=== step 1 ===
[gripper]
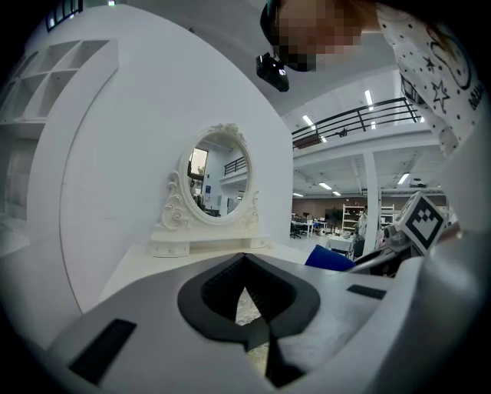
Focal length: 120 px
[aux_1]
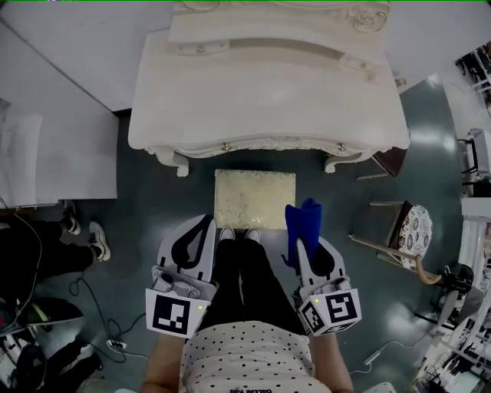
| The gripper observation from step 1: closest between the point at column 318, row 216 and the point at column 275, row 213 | the point at column 275, row 213 |
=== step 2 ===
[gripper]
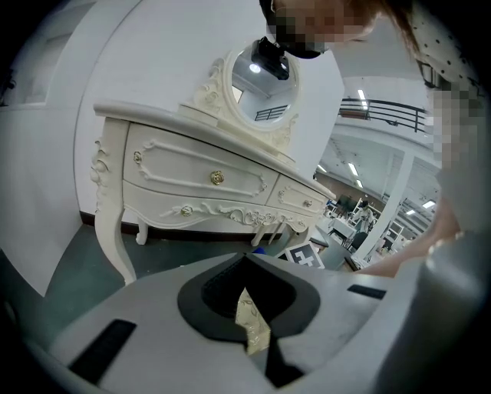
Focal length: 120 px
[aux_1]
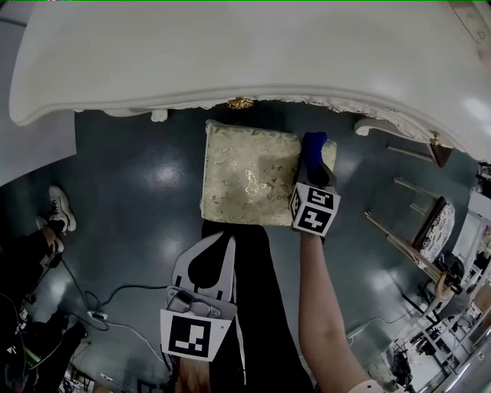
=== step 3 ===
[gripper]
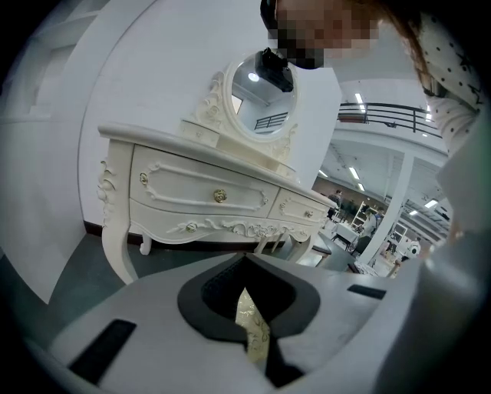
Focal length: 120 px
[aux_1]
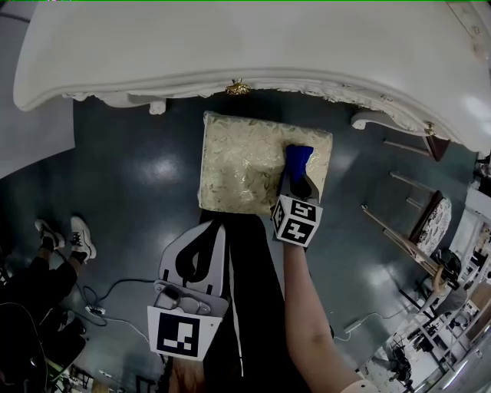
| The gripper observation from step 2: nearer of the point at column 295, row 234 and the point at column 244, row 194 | the point at column 244, row 194 |
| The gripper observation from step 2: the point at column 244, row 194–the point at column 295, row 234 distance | 62 centimetres |
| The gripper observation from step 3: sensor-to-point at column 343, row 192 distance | 511 centimetres |
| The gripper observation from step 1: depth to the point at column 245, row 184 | 88 centimetres |
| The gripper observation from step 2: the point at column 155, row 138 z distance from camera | 16 centimetres |
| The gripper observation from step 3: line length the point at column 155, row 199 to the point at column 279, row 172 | 63 centimetres |
